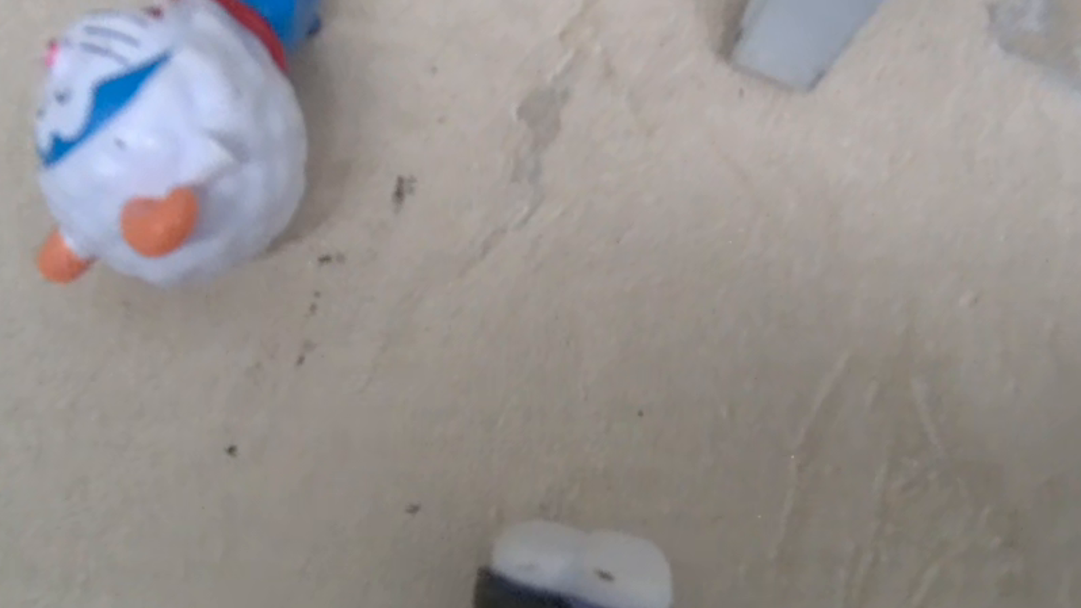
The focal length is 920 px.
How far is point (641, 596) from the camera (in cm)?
9.8
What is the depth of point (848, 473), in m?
0.123
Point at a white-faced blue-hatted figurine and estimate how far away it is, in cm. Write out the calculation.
Location: (164, 114)
Edge pixels: (47, 55), (288, 78)
Span in pixels = √((288 − 47)² + (78 − 55)²) = 242 px
Real span ≈ 2.5 cm
Depth = focal length × real span ÷ span in pixels = 920 × 2.5 ÷ 242 = 9.5 cm
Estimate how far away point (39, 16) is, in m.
0.123
